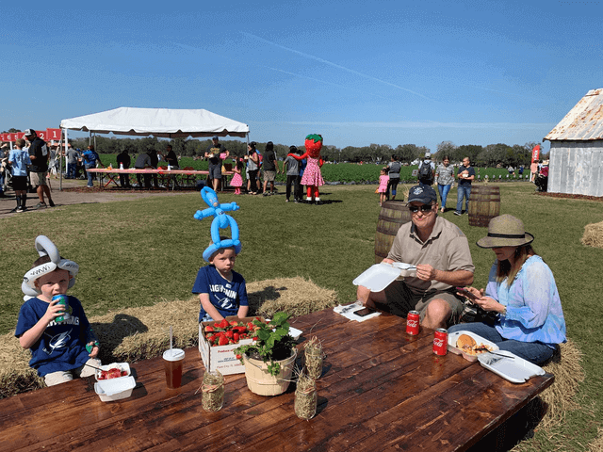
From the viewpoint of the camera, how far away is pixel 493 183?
37.7m

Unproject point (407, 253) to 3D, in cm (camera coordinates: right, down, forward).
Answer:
(108, 28, 414)

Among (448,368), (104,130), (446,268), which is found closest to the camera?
(448,368)

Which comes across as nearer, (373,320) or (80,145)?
(373,320)

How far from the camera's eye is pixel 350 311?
369cm

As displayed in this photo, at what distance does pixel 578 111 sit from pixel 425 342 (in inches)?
1025

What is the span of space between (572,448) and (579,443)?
4.2 inches

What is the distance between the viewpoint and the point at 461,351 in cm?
288

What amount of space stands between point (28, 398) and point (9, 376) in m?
0.84

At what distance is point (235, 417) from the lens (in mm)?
2123

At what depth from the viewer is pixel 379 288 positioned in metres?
3.23

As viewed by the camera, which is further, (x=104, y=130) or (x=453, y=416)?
(x=104, y=130)

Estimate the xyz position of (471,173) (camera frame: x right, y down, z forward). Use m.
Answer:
(5.38, -1.65, 12.85)

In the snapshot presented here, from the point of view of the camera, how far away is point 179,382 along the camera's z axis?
2414 millimetres

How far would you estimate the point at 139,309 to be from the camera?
411cm

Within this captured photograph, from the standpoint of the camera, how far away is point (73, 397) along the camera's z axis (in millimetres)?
2250

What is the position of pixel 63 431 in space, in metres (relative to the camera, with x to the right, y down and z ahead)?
(-1.15, 0.99, 1.96)

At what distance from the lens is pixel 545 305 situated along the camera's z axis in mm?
3143

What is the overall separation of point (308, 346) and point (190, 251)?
5889 mm

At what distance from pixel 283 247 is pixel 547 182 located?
20.8 meters

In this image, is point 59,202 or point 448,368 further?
point 59,202

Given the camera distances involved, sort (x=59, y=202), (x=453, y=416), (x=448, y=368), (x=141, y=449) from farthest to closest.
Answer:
(x=59, y=202)
(x=448, y=368)
(x=453, y=416)
(x=141, y=449)

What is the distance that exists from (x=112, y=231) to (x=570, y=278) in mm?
9283
